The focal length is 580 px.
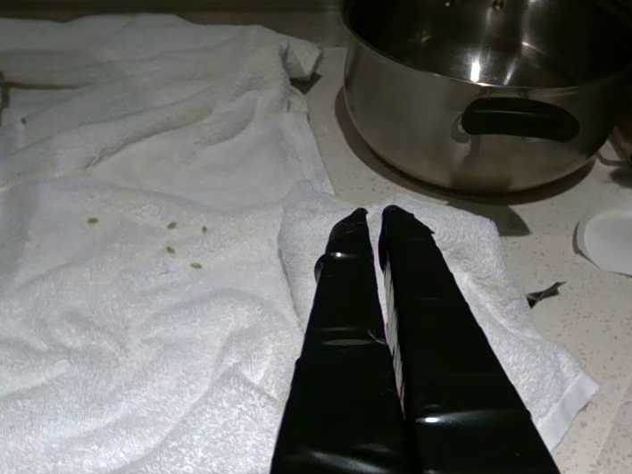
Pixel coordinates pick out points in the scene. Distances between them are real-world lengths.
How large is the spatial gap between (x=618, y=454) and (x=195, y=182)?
359 millimetres

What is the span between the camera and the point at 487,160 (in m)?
0.43

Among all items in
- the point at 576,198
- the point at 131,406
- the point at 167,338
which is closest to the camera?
the point at 131,406

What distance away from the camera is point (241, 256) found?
1.363 ft

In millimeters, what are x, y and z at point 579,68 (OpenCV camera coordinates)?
(246, -156, 533)

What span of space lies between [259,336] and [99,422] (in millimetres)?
102

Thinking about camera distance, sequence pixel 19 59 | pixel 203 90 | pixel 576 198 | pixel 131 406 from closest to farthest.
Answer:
pixel 131 406 → pixel 576 198 → pixel 203 90 → pixel 19 59

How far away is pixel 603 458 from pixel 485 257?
0.13 metres

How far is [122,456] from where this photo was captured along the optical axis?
1.007 feet

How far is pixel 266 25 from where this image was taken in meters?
0.66

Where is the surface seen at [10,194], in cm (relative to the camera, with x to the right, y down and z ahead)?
(-23.7, -3.3, 46.0)

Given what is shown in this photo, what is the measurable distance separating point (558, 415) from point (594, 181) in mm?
252

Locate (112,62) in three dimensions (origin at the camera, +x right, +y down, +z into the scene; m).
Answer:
(-0.205, -0.175, 0.598)

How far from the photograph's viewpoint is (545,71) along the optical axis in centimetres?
55.8

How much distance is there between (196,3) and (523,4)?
1.175ft

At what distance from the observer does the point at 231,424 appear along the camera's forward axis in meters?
0.31

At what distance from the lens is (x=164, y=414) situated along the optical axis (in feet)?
1.07

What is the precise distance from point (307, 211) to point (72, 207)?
0.614 feet

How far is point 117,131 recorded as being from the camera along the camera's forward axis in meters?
0.52

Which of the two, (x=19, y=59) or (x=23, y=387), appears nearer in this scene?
(x=23, y=387)

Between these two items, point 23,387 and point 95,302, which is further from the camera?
point 95,302

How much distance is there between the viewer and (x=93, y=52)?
61.6 cm

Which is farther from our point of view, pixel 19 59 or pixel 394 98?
pixel 19 59
